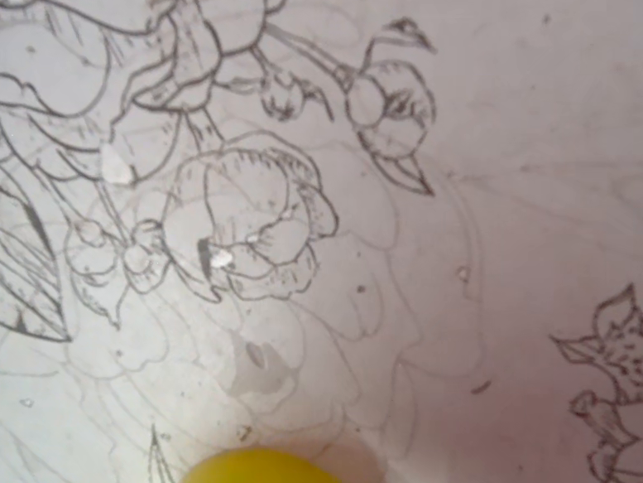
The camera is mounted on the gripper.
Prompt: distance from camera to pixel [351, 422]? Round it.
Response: 10 cm

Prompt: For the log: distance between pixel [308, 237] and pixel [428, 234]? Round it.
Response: 2 cm

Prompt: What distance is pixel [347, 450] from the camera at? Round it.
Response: 10 cm

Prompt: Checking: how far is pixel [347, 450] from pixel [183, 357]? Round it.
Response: 4 cm

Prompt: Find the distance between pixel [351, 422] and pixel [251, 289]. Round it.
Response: 3 cm

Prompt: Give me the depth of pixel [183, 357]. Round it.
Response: 11 cm

